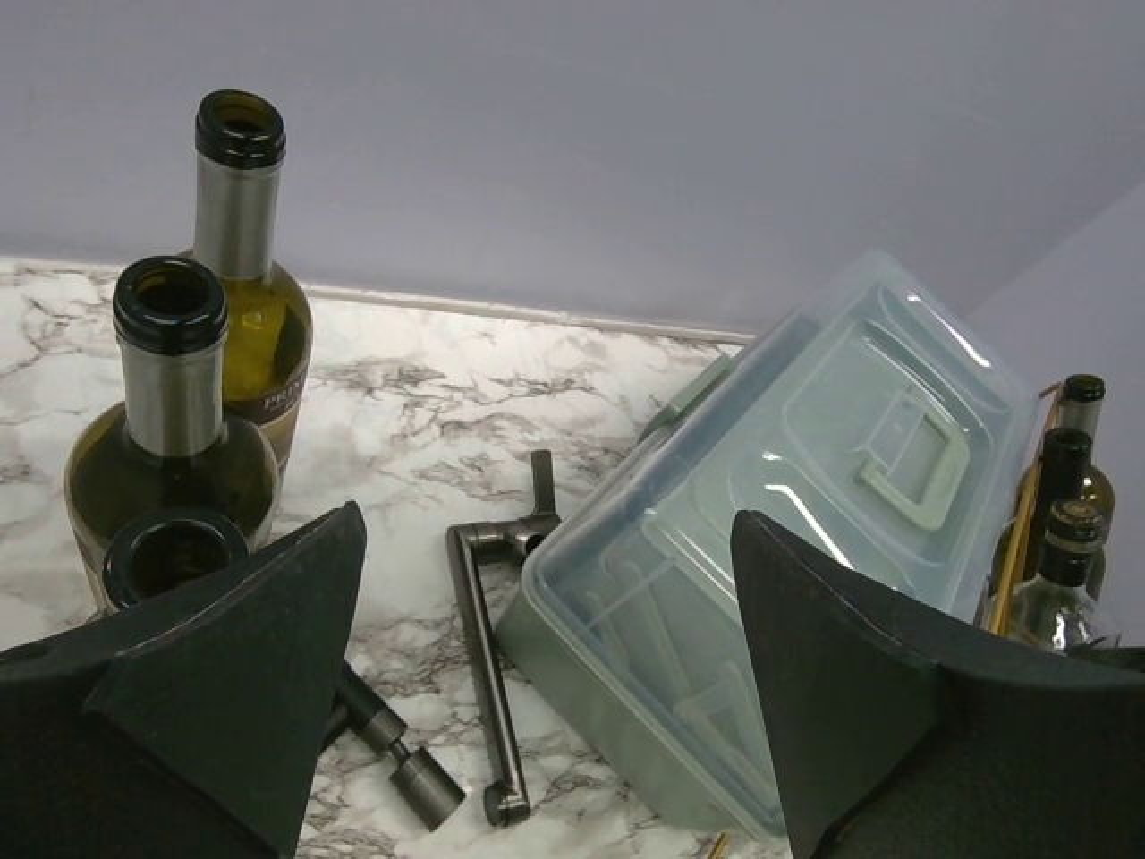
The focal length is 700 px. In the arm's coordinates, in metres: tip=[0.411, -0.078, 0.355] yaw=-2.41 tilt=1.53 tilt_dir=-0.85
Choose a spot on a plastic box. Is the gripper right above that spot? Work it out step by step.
Plastic box: pixel (865, 425)
Spot straight below the gripper: (316, 803)
Error right in the picture: about 0.256 m
Error up in the picture: about 0.198 m
Picture right, in the arm's axes = (cos(yaw), sin(yaw)) = (cos(-2.41), sin(-2.41)) = (-0.744, -0.668)
Picture up, in the arm's axes = (-sin(yaw), cos(yaw)) = (0.668, -0.744)
Move = error right * picture right + error up * picture up = 0.256 * (-0.744, -0.668) + 0.198 * (0.668, -0.744) = (-0.058, -0.318) m
Goal = tip + move = (0.411, -0.078) + (-0.058, -0.318) = (0.353, -0.396) m
Length of the move = sqrt((-0.058)^2 + (-0.318)^2) = 0.323 m
Lined up (within 0.02 m)? 0.323 >= 0.02, so no
